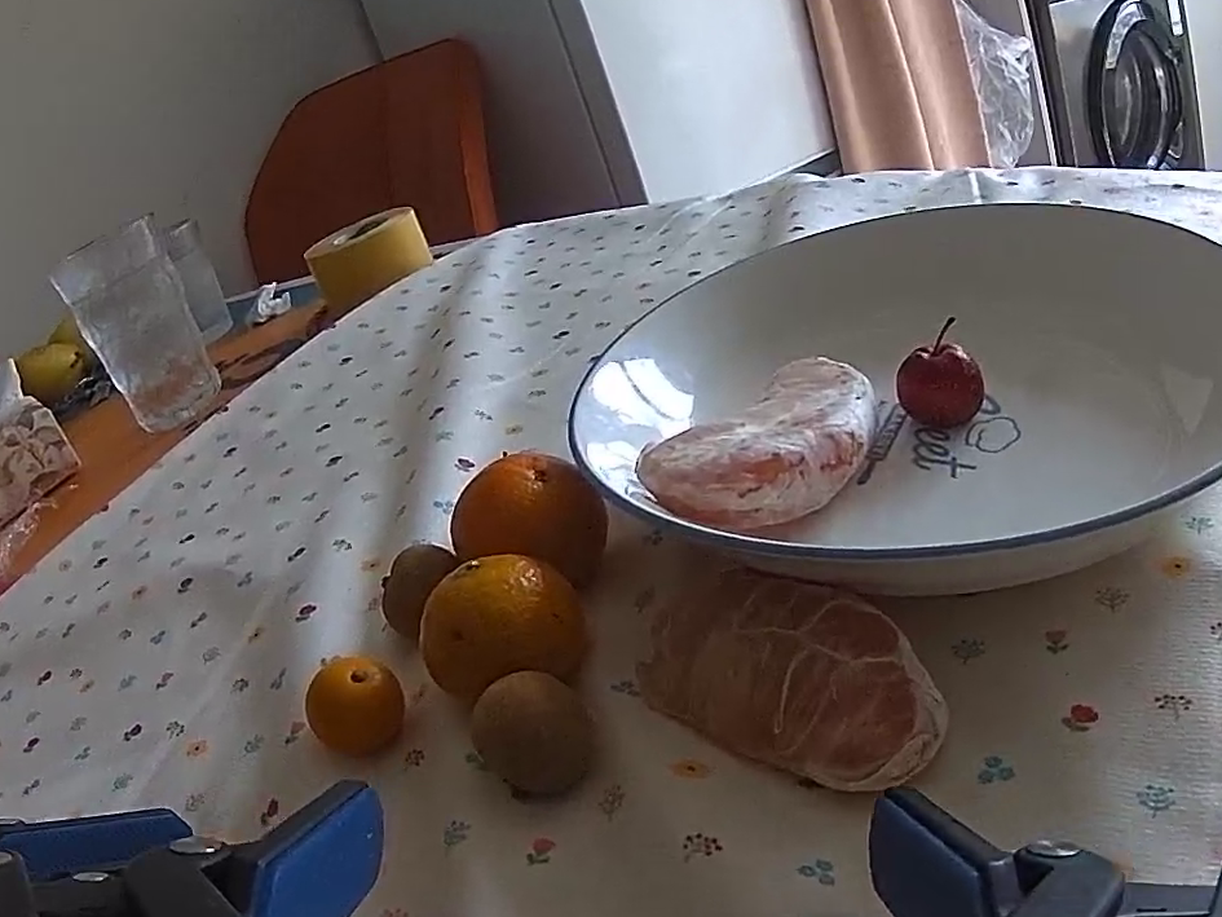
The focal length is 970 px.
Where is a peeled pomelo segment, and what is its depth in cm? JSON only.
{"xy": [797, 679], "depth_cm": 19.0}
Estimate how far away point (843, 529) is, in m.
0.244
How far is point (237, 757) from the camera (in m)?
0.253
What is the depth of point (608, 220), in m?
0.592
